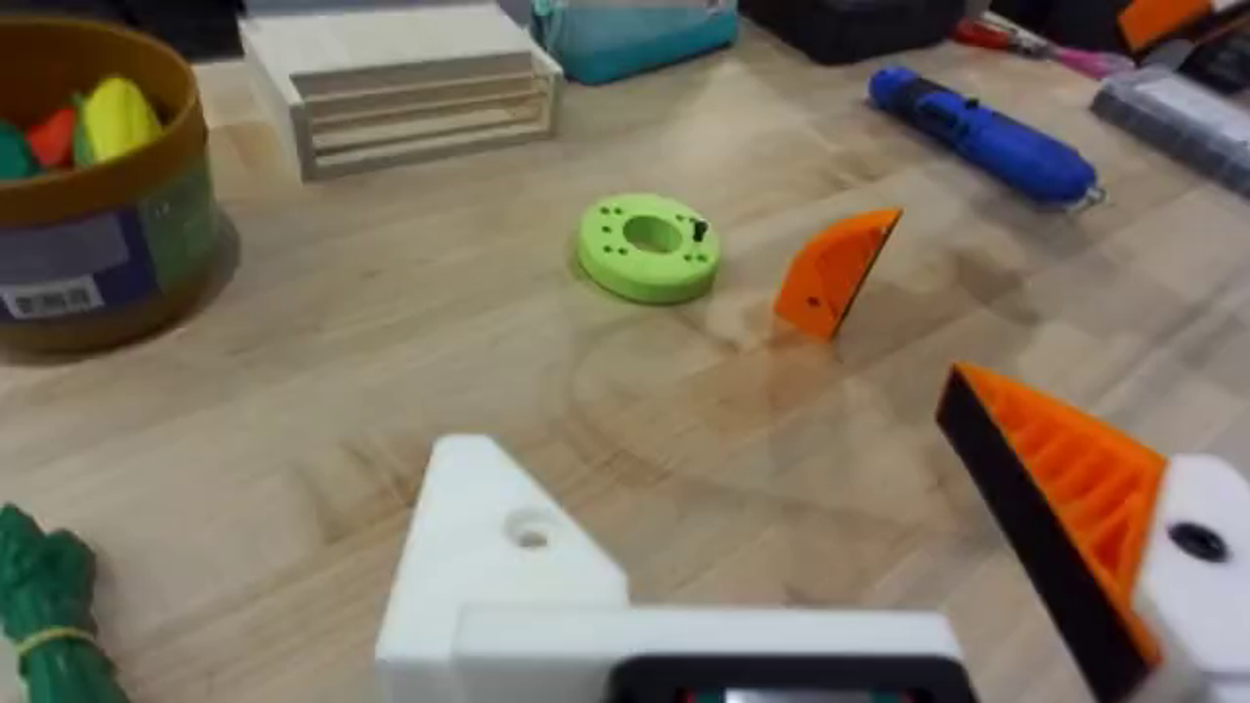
- Tell me if the small orange wedge would slide into a 63 millimetres opening without touching the sides.
[A] No
[B] Yes
- [B] Yes
- Which one is more distant from the lens: the small orange wedge or the bucket?
[A] the bucket
[B] the small orange wedge
- [B] the small orange wedge
- Please identify which of the bare white holder and the dark green vegetable is nearest the camera.
[A] the bare white holder
[B] the dark green vegetable
- [A] the bare white holder
- How long would a straight line from the bare white holder at x=497, y=557 to the bucket at x=88, y=215 be?
[A] 274 millimetres
[B] 179 millimetres
- [A] 274 millimetres
- Determine the length of the small orange wedge.
[A] 77 millimetres
[B] 118 millimetres
- [A] 77 millimetres
